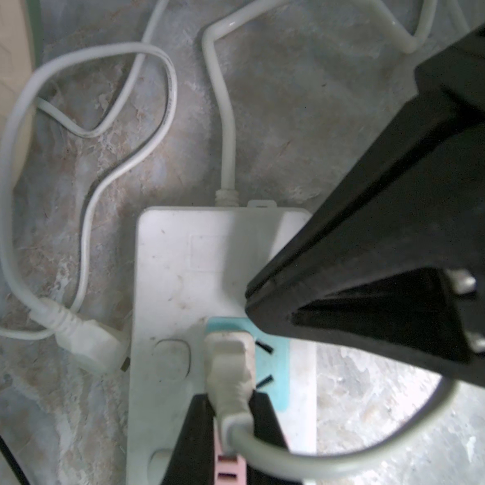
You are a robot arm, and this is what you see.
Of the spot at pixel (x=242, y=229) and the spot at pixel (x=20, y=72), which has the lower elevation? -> the spot at pixel (x=242, y=229)
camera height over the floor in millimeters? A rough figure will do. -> about 143mm
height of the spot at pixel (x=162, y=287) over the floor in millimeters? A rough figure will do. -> about 37mm
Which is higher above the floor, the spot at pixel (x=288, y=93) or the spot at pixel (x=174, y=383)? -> the spot at pixel (x=174, y=383)
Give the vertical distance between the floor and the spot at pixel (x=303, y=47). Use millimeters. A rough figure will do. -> about 0mm
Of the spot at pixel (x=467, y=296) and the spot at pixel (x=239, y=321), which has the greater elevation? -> the spot at pixel (x=467, y=296)
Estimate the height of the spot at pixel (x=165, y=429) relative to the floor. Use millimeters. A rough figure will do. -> about 37mm
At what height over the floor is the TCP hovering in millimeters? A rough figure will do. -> about 45mm
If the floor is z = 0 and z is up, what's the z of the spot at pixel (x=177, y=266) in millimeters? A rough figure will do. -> about 37mm
